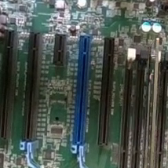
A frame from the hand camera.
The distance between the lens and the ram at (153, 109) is 25.7 cm.
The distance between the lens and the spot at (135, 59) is 25.8 cm.
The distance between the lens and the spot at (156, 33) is 26.6 cm.
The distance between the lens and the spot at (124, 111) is 25.7 cm.
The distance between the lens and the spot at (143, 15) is 26.9 cm.
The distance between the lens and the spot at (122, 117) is 26.0 cm.
